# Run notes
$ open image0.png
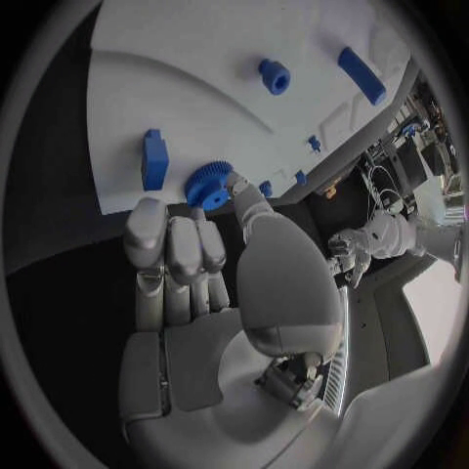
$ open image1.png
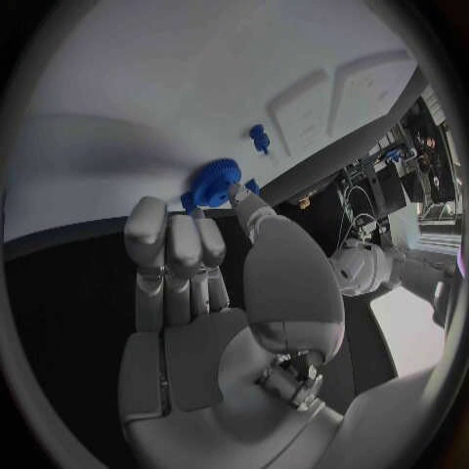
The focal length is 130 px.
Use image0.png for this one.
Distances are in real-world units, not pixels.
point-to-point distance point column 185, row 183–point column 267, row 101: 9.6 cm.
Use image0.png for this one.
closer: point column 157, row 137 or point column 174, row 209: Point column 157, row 137.
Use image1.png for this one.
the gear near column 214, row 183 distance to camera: 13.1 cm.
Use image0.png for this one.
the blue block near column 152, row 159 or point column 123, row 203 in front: The blue block near column 152, row 159.
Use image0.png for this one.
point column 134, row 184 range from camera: 9.0 cm.
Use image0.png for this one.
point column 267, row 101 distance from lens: 7.3 cm.
